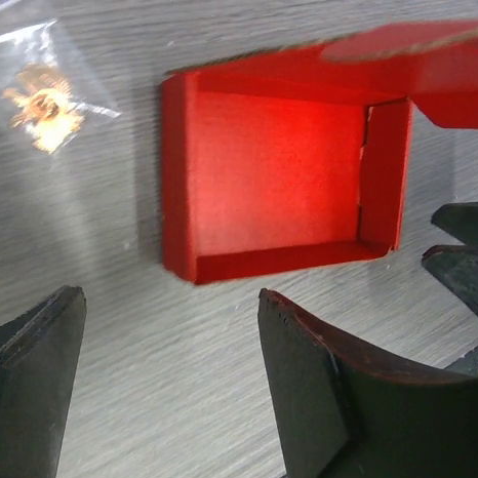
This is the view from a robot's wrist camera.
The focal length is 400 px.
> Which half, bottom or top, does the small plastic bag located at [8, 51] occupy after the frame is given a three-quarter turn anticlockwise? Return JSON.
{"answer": "top"}
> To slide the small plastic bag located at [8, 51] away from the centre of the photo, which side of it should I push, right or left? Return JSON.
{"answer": "right"}
